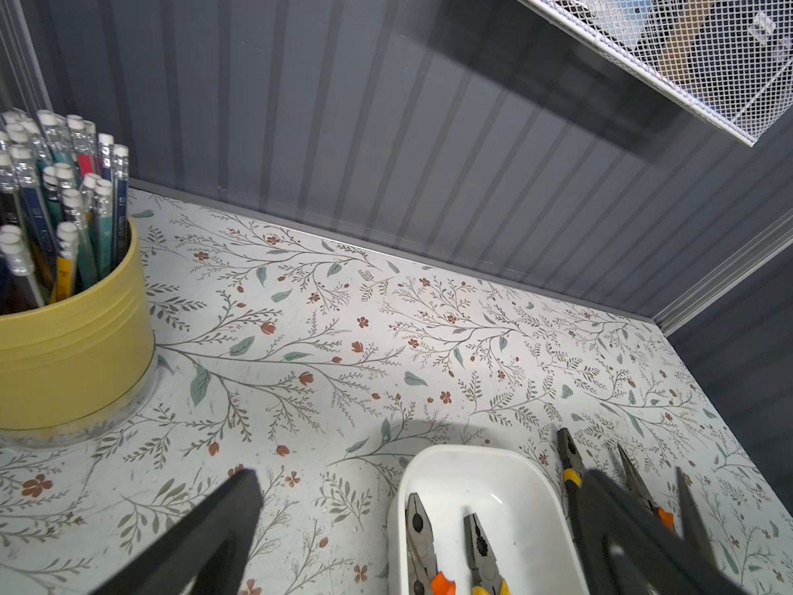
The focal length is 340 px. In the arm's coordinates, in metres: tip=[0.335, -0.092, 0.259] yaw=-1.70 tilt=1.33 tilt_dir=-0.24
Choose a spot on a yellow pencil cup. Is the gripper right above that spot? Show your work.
Yellow pencil cup: pixel (48, 374)
Going straight down, the gripper lands: below the picture
Gap right in the picture ≈ -0.175 m
Gap up in the picture ≈ 0.081 m
Picture right, in the arm's axes = (cos(yaw), sin(yaw)) = (cos(-1.70), sin(-1.70)) = (-0.129, -0.992)
Picture up, in the arm's axes = (-sin(yaw), cos(yaw)) = (0.992, -0.129)
Move = gap right × picture right + gap up × picture up = -0.175 × (-0.129, -0.992) + 0.081 × (0.992, -0.129) = (0.103, 0.163) m
Goal = tip + move = (0.335, -0.092) + (0.103, 0.163) = (0.438, 0.071) m
Distance to move = √(0.103² + 0.163²) = 0.193 m
Lined up (within 0.02 m)? 0.193 ≥ 0.02, so no
